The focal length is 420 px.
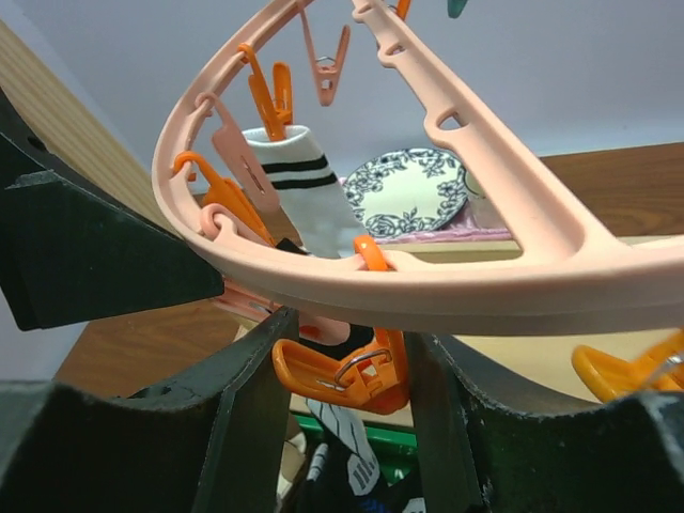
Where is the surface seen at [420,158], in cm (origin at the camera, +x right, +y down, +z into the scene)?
(11.9, -17.8, 71.6)

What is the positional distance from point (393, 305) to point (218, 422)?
0.039 metres

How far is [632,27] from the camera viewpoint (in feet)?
1.742

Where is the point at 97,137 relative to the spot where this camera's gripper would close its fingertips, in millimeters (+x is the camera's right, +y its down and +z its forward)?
(-205, -121, 190)

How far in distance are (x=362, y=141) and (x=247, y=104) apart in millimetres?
217

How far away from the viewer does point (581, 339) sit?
0.459 m

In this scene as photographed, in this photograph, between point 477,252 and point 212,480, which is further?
point 477,252

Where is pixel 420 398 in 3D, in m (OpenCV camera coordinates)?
(0.019, 0.036, 0.113)

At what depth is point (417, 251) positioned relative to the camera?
21.63 inches

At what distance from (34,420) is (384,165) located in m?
0.727

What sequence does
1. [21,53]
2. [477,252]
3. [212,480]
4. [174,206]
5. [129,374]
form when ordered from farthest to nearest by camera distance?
1. [129,374]
2. [477,252]
3. [21,53]
4. [174,206]
5. [212,480]

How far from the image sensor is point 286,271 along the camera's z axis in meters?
0.093

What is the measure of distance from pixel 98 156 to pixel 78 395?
0.366 meters

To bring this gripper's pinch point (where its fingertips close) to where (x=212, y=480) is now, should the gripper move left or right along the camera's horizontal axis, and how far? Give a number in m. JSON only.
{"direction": "left", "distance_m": 0.020}

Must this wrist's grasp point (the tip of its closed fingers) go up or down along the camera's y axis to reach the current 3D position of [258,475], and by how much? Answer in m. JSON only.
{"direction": "down", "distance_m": 0.030}

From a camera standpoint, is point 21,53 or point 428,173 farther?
point 428,173

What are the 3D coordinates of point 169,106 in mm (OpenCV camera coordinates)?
(-342, -296, 787)

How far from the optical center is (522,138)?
0.683 metres

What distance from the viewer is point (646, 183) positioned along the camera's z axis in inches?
22.23

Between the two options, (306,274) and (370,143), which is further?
(370,143)

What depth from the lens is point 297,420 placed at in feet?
1.443

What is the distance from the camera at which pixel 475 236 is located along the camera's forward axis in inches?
21.01

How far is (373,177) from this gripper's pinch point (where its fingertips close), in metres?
0.602

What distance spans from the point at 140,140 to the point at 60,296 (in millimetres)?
849

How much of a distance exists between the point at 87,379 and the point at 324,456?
485mm

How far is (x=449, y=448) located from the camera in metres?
0.081

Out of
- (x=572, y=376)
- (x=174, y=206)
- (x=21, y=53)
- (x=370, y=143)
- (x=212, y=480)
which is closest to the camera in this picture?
(x=212, y=480)
